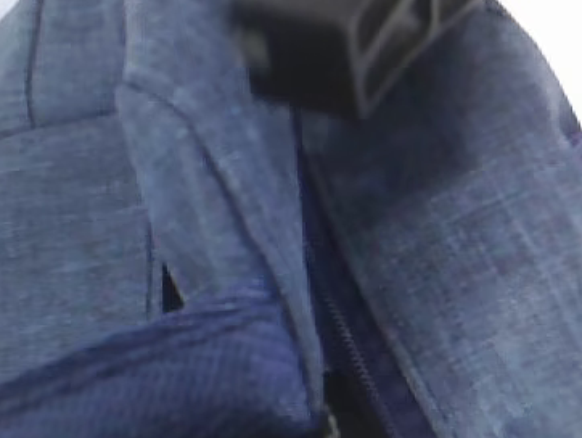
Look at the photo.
The camera's distance to point (296, 425) comes out to 3.8 in.
The camera is separated from point (486, 309) by 4.9 in.
The distance from the camera to point (362, 324) is 4.8 in.
Measured from the camera, the farther of point (401, 363) and point (164, 398) is point (401, 363).
A string stretched from point (362, 324) to point (507, 148) would measure 1.5 in.
The picture puts point (145, 419) at a depth of 3.5 in.
Measured from the camera, point (507, 148) is 5.2 in away.
